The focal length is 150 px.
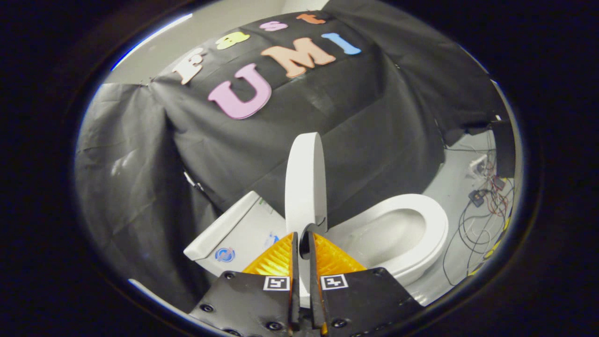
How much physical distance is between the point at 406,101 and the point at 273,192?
3.300ft

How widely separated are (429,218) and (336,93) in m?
0.72

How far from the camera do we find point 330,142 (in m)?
0.70

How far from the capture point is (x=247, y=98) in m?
0.62

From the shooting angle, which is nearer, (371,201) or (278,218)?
(278,218)

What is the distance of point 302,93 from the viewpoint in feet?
2.10

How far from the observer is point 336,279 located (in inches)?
2.55

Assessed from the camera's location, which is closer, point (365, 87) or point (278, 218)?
point (278, 218)

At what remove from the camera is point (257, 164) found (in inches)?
27.49

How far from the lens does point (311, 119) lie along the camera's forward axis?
0.68 metres

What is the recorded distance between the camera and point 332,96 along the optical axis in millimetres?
653

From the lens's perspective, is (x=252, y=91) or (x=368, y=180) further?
(x=368, y=180)

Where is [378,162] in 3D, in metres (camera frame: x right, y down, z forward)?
(0.403, -0.076, 0.739)

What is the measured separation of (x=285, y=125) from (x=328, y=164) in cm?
29.6

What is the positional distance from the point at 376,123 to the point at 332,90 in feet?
0.99

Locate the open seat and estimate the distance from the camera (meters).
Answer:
(423, 220), 0.271 meters

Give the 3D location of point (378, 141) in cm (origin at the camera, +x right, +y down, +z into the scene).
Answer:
(40.0, -19.9, 71.8)

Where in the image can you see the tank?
(236, 231)

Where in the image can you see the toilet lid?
(305, 183)

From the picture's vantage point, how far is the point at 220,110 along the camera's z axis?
24.66 inches
